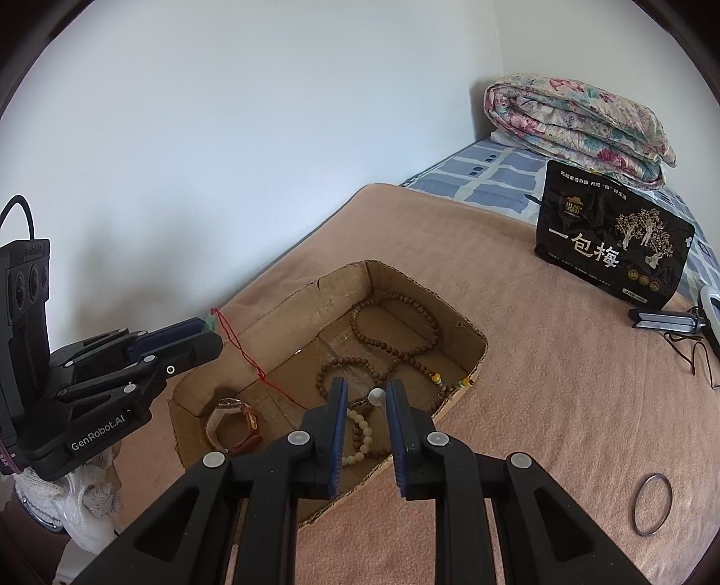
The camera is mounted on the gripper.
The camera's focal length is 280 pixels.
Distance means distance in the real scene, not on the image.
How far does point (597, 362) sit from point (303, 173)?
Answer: Looks like 0.500 m.
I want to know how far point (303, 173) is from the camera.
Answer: Estimated at 0.415 m.
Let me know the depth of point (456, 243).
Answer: Roughly 0.391 m.
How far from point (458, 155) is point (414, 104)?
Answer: Best guess: 0.269 m.
